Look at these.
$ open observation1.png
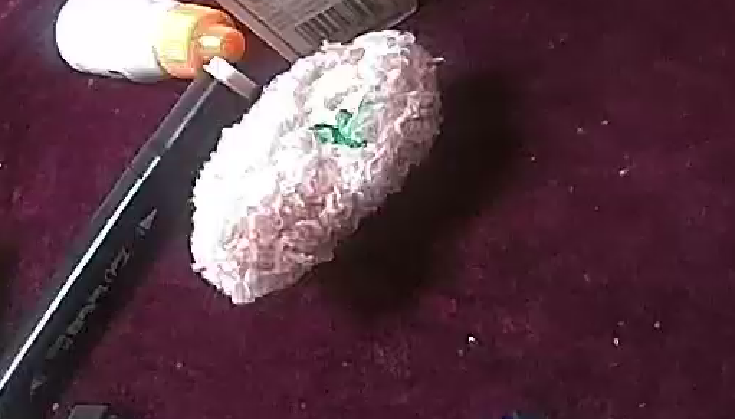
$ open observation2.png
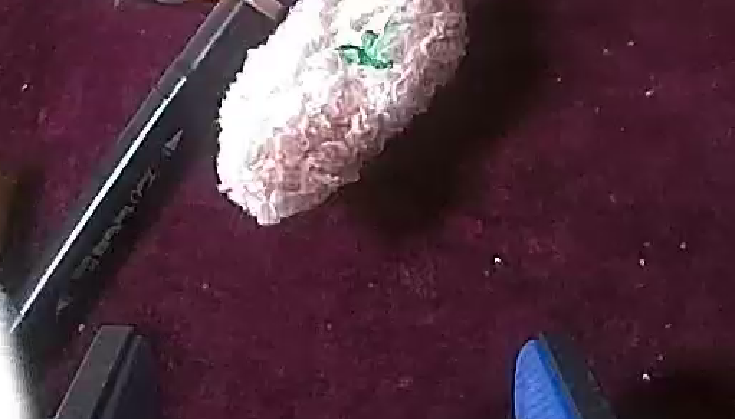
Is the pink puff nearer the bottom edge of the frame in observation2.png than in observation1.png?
no
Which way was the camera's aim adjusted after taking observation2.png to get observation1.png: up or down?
up
